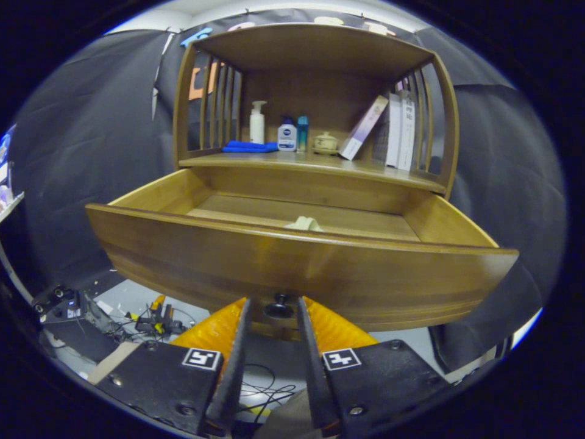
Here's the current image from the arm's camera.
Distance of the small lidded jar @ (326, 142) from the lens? Looks like 0.535 metres.
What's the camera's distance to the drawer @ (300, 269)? Close to 0.123 metres.
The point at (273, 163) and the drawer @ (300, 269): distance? Roughly 0.260 metres in a straight line.
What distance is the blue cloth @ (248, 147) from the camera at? Estimated at 0.515 metres.
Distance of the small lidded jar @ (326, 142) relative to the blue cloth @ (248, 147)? About 0.227 metres apart.
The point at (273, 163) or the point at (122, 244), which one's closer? The point at (122, 244), I think.
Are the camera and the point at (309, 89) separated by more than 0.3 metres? Yes.
